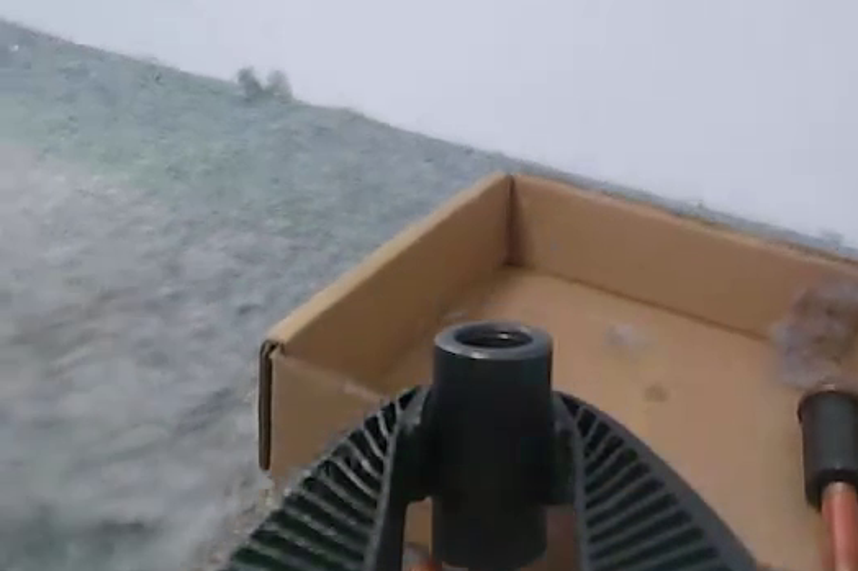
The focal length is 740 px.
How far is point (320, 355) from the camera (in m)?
0.19
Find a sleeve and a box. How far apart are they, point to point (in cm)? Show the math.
Sleeve: at (488, 491), depth ≈ 11.4 cm
Box: at (703, 270), depth ≈ 31.4 cm
Difference in the image plane ≈ 8.4 cm
Depth difference = 31.4 − 11.4 = 20.0 cm
Distance = √(difference in the image plane² + depth difference²) = √(8.4² + 20.0²) = 21.7 cm
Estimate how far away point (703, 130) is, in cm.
39.9
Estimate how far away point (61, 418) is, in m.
0.20
